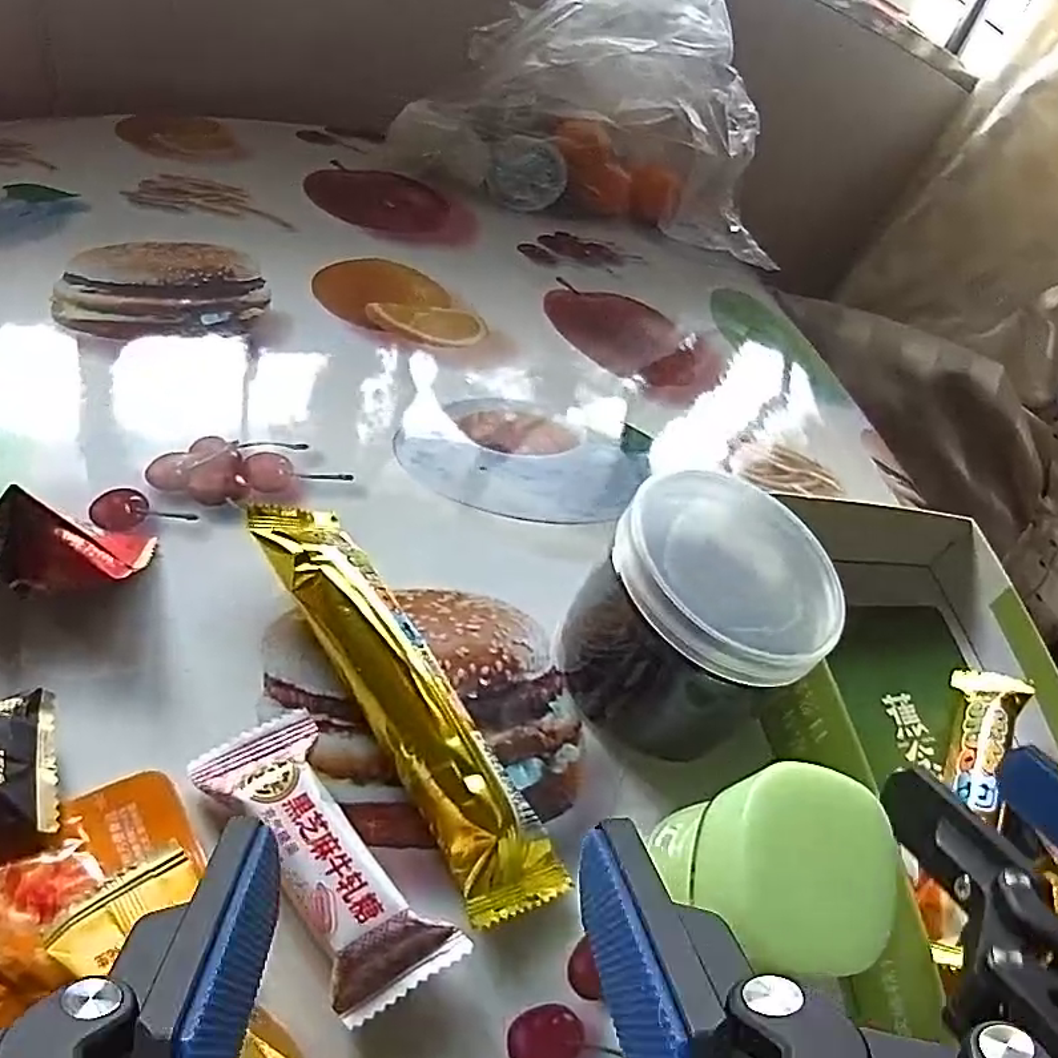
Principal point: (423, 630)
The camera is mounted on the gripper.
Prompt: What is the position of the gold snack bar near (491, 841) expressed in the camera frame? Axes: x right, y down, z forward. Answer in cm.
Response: (1.6, 4.8, 18.7)

